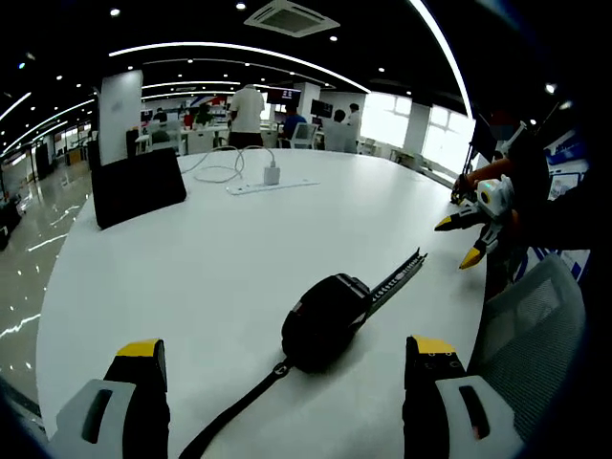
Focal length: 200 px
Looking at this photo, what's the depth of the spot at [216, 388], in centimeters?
14.1
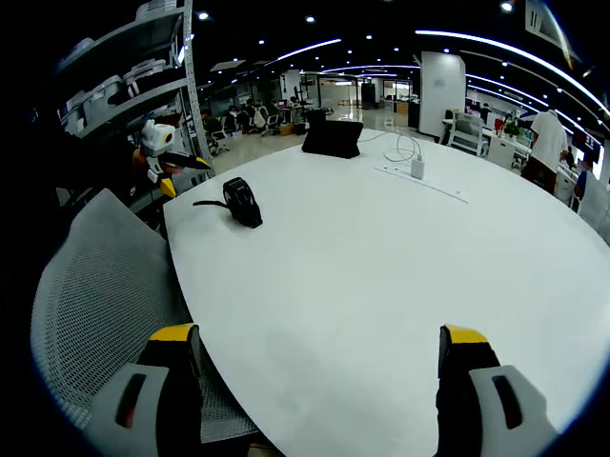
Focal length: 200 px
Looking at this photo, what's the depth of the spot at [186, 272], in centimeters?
30.6
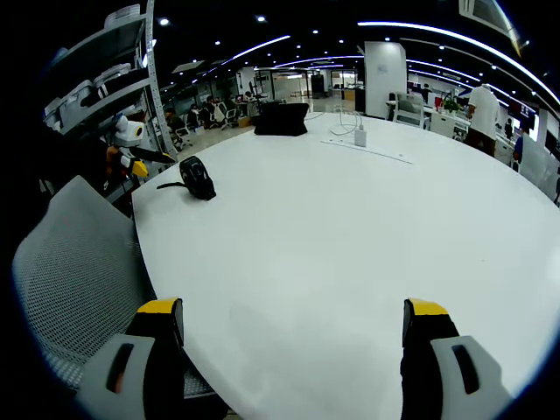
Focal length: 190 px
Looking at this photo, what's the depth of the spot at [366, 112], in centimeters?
469.6
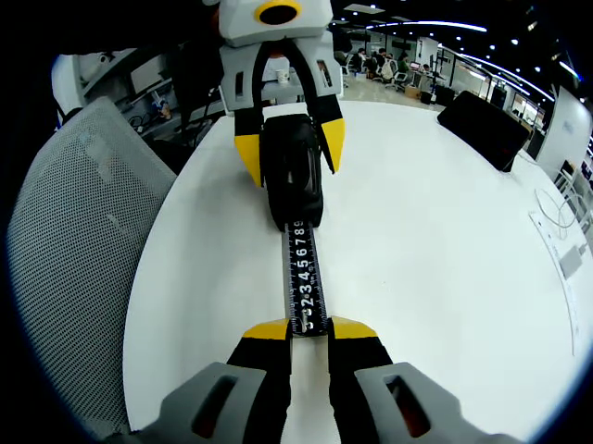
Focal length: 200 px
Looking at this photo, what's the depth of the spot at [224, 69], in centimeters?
11.2
